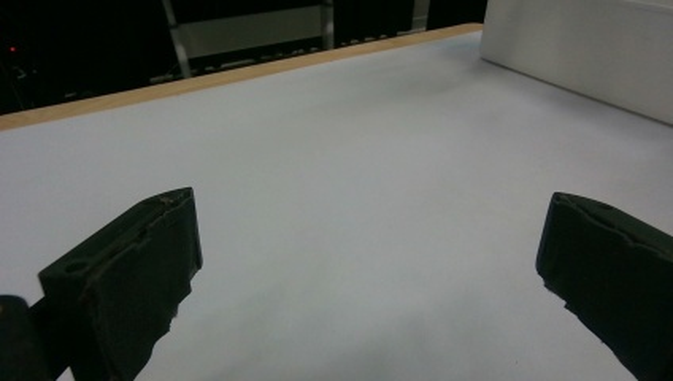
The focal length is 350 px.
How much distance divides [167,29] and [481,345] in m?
1.718

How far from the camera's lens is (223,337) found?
16.7cm

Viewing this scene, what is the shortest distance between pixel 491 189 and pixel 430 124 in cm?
10.0

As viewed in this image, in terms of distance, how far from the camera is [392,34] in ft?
8.275

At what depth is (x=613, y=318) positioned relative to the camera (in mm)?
72

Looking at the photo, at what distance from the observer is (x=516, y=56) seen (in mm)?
417

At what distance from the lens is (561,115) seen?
13.55 inches

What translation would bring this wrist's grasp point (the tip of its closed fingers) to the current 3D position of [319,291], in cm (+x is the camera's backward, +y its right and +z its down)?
(-7.3, -1.9, 4.7)

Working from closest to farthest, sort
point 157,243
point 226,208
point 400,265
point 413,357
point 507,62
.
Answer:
1. point 157,243
2. point 413,357
3. point 400,265
4. point 226,208
5. point 507,62

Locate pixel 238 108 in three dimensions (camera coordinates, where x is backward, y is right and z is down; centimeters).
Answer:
(-35.7, -10.1, -8.5)

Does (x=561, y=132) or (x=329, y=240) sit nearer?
(x=329, y=240)

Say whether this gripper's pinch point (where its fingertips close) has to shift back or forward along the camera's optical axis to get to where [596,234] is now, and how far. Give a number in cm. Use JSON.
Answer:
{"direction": "back", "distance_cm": 4.0}

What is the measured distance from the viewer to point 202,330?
0.170m

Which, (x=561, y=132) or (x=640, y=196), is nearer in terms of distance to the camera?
(x=640, y=196)

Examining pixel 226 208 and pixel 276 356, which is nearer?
pixel 276 356

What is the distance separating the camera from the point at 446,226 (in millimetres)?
225

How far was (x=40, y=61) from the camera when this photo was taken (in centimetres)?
155.4

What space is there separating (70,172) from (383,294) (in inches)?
10.29

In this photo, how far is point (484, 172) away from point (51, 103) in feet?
6.026

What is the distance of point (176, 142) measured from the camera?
0.306 m

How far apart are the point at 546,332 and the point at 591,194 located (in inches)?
5.31

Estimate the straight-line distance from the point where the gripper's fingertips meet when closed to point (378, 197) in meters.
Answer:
0.135

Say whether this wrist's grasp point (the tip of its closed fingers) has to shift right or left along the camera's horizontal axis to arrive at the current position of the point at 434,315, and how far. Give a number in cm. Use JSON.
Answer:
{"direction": "right", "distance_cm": 4.0}

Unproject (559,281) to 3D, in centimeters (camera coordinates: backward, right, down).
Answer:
(-8.5, 5.5, 2.3)

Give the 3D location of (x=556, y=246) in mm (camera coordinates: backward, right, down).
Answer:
(-84, 54, 14)

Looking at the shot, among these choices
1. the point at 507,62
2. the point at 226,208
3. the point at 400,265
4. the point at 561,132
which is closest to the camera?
the point at 400,265

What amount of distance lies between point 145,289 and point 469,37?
605 mm
